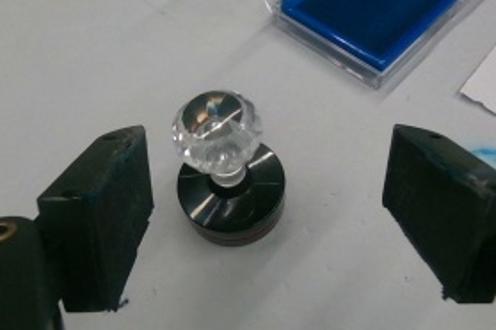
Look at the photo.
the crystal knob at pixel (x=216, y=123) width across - 1.3 inches
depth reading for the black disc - 7.0 inches
